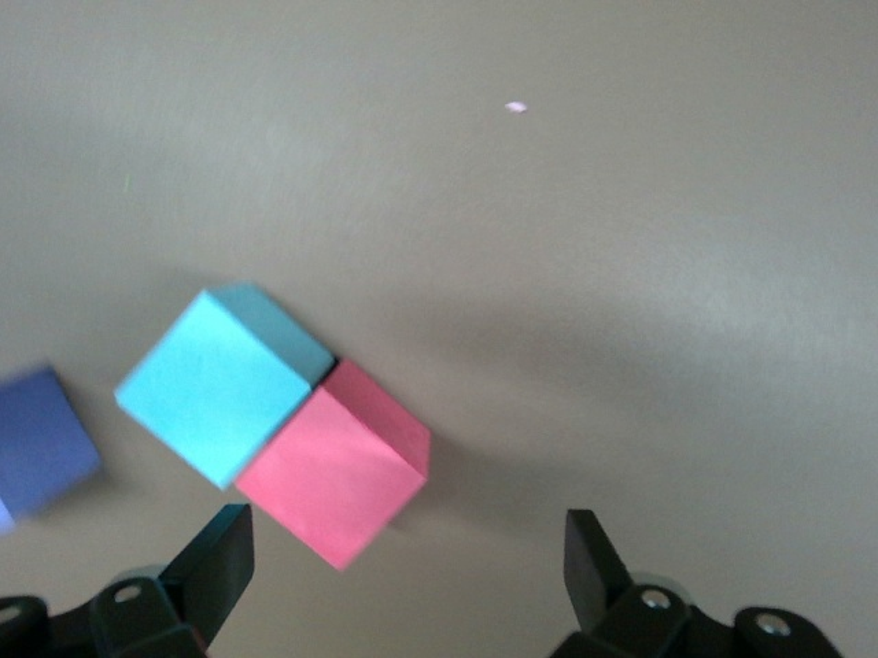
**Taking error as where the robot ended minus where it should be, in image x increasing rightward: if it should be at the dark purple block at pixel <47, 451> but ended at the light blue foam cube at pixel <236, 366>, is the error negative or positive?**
Positive

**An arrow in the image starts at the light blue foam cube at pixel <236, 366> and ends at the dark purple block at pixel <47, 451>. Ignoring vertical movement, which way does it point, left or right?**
Left

